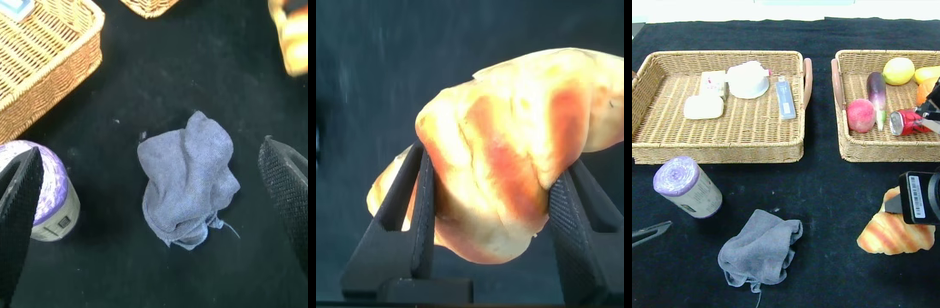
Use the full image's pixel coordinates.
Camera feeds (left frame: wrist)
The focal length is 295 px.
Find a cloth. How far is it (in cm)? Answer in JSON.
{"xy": [192, 181], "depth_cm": 26.5}
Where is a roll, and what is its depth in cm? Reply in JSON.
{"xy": [58, 186], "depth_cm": 20.2}
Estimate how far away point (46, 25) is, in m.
0.370
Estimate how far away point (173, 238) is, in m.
0.281
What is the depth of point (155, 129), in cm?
34.4
